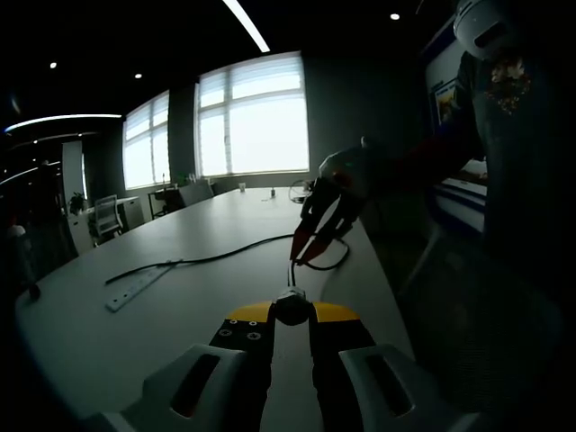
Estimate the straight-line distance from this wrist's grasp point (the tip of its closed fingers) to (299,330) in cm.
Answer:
19.9

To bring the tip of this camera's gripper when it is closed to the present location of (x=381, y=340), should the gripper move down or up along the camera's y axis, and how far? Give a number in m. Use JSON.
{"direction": "down", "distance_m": 0.130}

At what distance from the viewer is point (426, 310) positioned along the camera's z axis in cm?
23.5

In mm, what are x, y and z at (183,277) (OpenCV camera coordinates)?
(-282, 154, 421)

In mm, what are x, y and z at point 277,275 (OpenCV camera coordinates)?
(-33, 136, 437)

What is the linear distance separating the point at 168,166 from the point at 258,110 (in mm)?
1991

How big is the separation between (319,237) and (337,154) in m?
0.118

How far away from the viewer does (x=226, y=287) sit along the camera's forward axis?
0.391 m

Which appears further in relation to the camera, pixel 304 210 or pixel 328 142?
pixel 328 142

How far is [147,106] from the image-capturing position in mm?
2768

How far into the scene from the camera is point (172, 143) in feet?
9.046

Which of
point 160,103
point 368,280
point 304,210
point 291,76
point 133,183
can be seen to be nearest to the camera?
point 304,210

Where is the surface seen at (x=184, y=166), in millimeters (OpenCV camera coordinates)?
(-1842, -880, 2815)

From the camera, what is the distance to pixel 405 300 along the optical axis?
293 mm

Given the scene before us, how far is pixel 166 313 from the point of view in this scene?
28.6cm

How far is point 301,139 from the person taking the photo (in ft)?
7.682

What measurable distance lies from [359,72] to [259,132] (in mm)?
1616

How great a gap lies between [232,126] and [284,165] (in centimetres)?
102.0

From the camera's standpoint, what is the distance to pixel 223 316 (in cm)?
30.2

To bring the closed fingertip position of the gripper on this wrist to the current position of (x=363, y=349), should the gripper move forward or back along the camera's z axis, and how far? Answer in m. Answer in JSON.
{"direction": "back", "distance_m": 0.060}

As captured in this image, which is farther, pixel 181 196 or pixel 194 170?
pixel 194 170

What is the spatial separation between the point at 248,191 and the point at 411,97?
2354 millimetres

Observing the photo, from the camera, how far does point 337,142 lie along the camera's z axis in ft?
7.125

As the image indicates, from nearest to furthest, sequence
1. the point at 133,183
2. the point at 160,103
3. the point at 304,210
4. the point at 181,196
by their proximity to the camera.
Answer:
the point at 304,210 < the point at 181,196 < the point at 160,103 < the point at 133,183

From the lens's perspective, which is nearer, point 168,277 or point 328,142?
point 168,277

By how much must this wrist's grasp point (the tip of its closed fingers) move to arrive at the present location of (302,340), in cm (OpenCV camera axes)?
(1.4, 13.0, 13.5)

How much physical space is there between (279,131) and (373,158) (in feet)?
7.987
